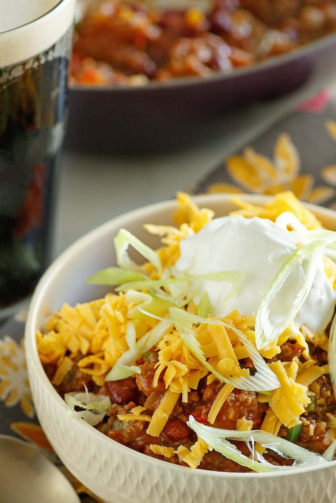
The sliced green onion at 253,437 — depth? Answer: 344 mm
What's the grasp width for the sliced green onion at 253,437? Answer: 14 mm
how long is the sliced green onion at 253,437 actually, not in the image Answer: 52 mm
